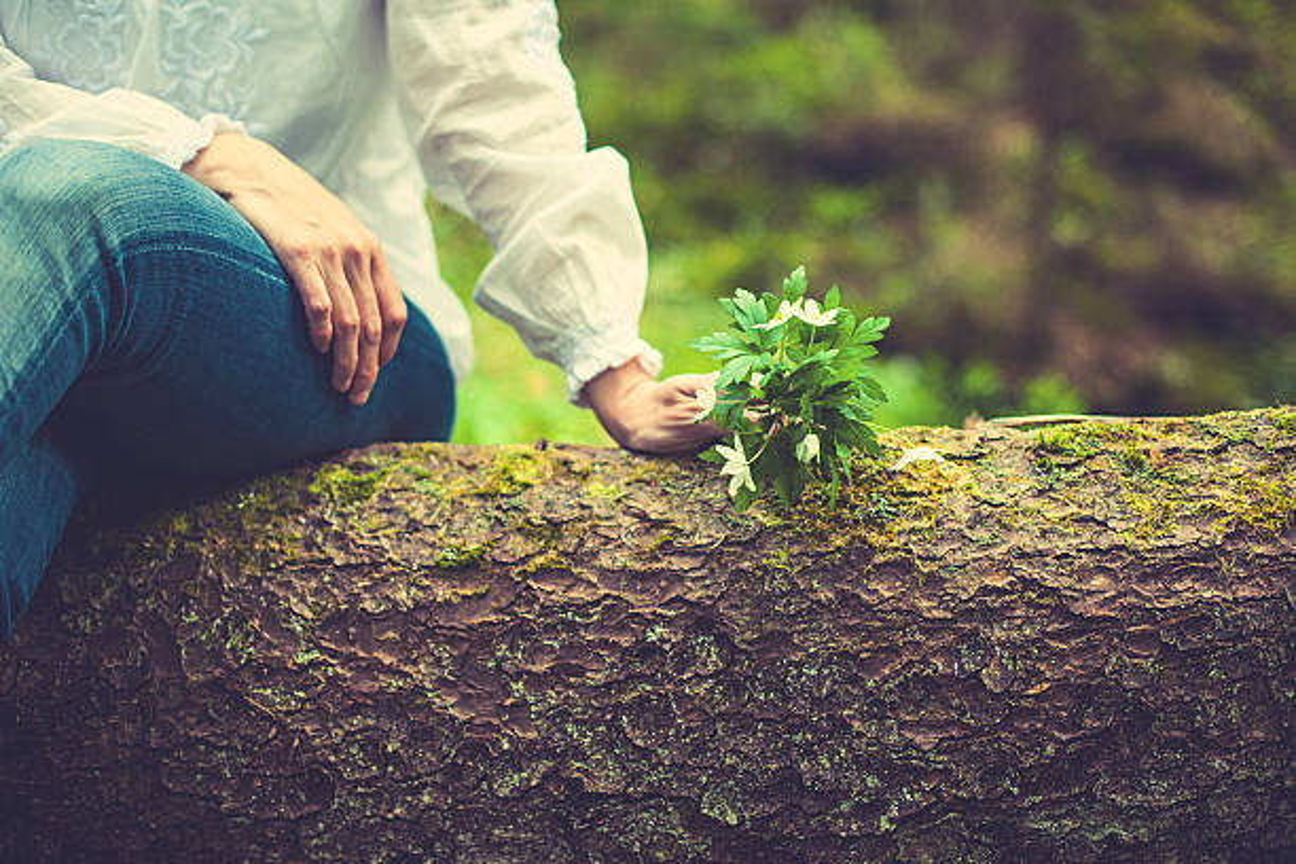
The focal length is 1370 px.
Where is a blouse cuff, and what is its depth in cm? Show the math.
Pixel: (606, 358)
Edge pixels: (568, 375), (651, 346)
Size in pixels = sqrt((651 - 568)**2 + (375 - 346)**2) = 88 px
Actual size ~ 6.2 cm
Distance = focal length * actual size / size in pixels = 1370 * 6.2 / 88 = 96.5 cm
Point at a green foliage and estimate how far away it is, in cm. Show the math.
Pixel: (790, 390)
Edge pixels: (780, 500), (803, 267)
Size in pixels = sqrt((803 - 780)**2 + (500 - 267)**2) = 234 px
Actual size ~ 15.3 cm
Distance = focal length * actual size / size in pixels = 1370 * 15.3 / 234 = 89.6 cm
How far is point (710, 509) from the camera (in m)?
0.924
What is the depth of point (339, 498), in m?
0.957
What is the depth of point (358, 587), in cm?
91.3
